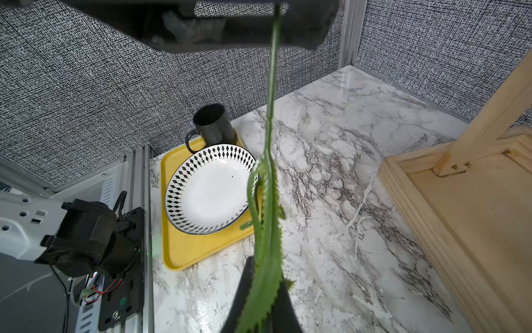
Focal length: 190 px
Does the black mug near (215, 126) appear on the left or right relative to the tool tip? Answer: left
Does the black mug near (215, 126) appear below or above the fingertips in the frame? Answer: above
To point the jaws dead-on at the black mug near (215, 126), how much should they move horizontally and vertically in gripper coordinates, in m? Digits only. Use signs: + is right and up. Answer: [-0.111, -0.038]
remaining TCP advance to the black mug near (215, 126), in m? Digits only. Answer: 0.368
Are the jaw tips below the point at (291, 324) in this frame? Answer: no
